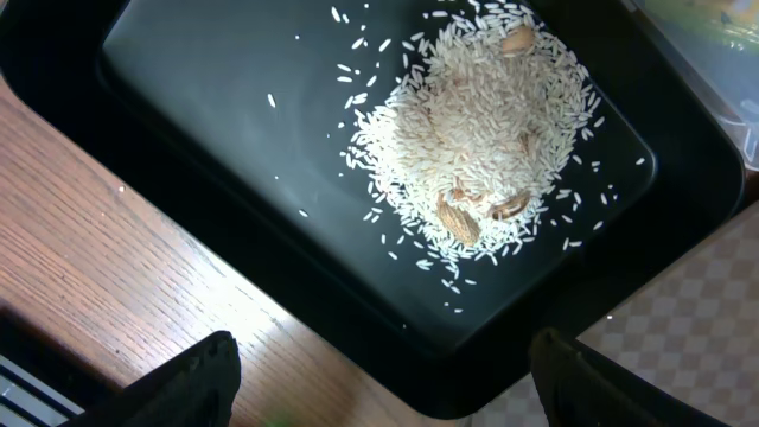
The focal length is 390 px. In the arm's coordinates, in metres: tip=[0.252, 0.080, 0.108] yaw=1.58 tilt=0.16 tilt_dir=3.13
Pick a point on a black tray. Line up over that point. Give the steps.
Black tray: pixel (446, 374)
Spot straight below the gripper: (380, 214)
Offset right in the picture ≈ 0.040 m
Offset up in the picture ≈ -0.094 m
Picture right, in the arm's axes = (cos(yaw), sin(yaw)) = (cos(1.58), sin(1.58)) = (-0.009, 1.000)
Picture up, in the arm's axes = (-sin(yaw), cos(yaw)) = (-1.000, -0.009)
Move = offset right × picture right + offset up × picture up = 0.040 × (-0.009, 1.000) + (-0.094) × (-1.000, -0.009) = (0.094, 0.041) m
Target = tip + move = (0.252, 0.080) + (0.094, 0.041) = (0.346, 0.121) m
Distance to move = √(0.094² + 0.041²) = 0.103 m
Lined up before moving (within 0.02 m)? 0.103 ≥ 0.02, so no
